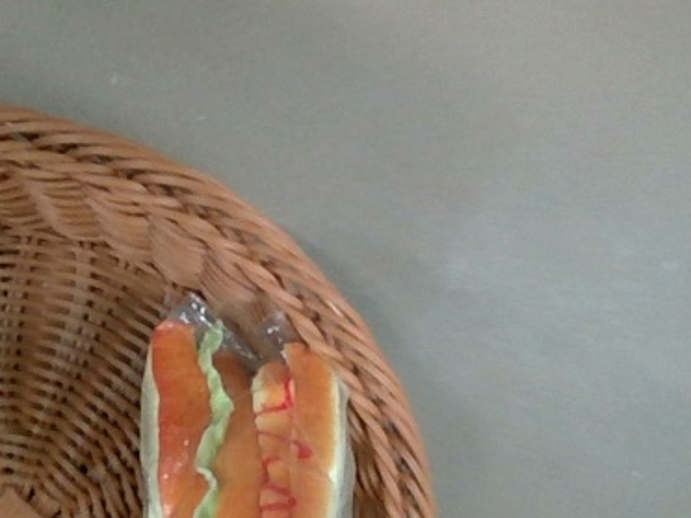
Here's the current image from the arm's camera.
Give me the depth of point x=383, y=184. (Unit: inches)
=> 10.6 in
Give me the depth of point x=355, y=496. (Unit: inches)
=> 9.4 in
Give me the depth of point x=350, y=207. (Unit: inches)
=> 10.5 in
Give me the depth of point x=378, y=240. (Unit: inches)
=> 10.6 in
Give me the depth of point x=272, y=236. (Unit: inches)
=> 8.5 in
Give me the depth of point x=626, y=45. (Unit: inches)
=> 10.9 in
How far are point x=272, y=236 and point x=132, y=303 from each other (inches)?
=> 2.4 in
